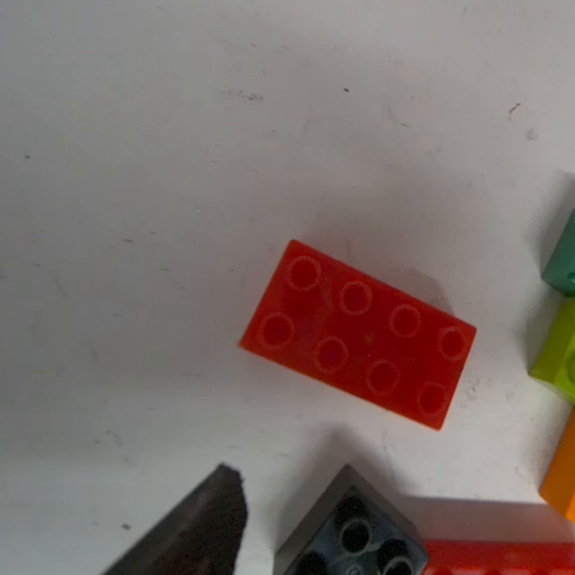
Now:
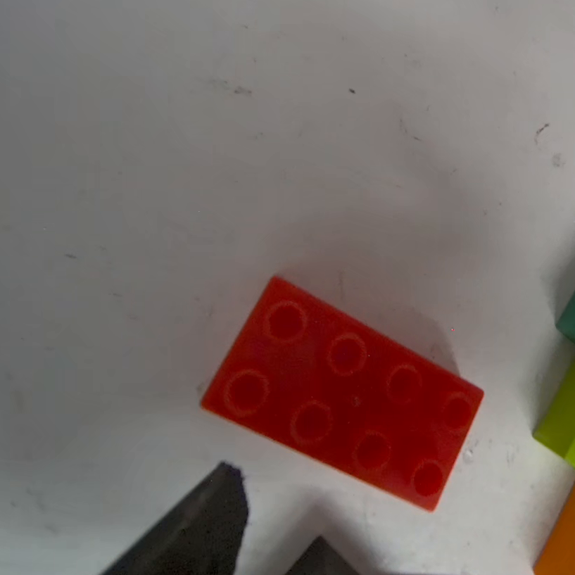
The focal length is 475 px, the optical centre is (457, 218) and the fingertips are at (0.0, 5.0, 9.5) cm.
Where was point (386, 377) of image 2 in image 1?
[389, 315]
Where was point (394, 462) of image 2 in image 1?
[401, 384]
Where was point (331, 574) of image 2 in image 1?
[357, 493]
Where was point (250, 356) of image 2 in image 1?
[276, 302]
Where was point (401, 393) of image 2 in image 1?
[403, 328]
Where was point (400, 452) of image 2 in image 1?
[406, 377]
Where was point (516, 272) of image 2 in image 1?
[501, 233]
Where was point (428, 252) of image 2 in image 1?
[421, 219]
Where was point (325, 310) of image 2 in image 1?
[335, 265]
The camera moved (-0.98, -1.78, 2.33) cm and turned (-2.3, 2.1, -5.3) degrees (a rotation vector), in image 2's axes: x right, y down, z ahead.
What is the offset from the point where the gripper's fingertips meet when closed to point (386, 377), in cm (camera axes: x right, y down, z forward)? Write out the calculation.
Match in image 1: (389, 315)
Lens distortion: small
Corrected for the turn = (389, 315) rotated by (2.3, -2.1, 5.3) degrees = (364, 288)
Disparity in y = 288 - 377 = -89 px
Pixels from centre = 288 - 218 = 70 px
Depth = (focal length × move down - pixels from centre × move ahead) / disparity = (475 × (-1.78) - 70 × 2.33) / (-89) = (-845.5 - 163.1) / (-89) = -1008.6 / (-89) = 11.3 cm
Right of the camera ≈ -1.7 cm
Down from the camera ≈ 3.5 cm
Offset = (right, down, depth) - fingertips = (-1.7, 3.5, 11.3) - (0.0, 5.0, 9.5) = (-1.7, -1.5, 1.8) cm
Between the fingers? no
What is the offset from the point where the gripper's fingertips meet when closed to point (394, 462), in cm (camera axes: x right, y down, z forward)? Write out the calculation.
Match in image 1: (401, 384)
Lens distortion: small
Corrected for the turn = (401, 384) rotated by (2.3, -2.1, 5.3) degrees = (370, 357)
Disparity in y = 357 - 462 = -105 px
Pixels from centre = 357 - 218 = 139 px
Depth = (focal length × move down - pixels from centre × move ahead) / disparity = (475 × (-1.78) - 139 × 2.33) / (-105) = (-845.5 - 323.87) / (-105) = -1169.37 / (-105) = 11.1 cm
Right of the camera ≈ -1.5 cm
Down from the camera ≈ 5.3 cm
Offset = (right, down, depth) - fingertips = (-1.5, 5.3, 11.1) - (0.0, 5.0, 9.5) = (-1.5, 0.3, 1.6) cm
Between the fingers? maybe
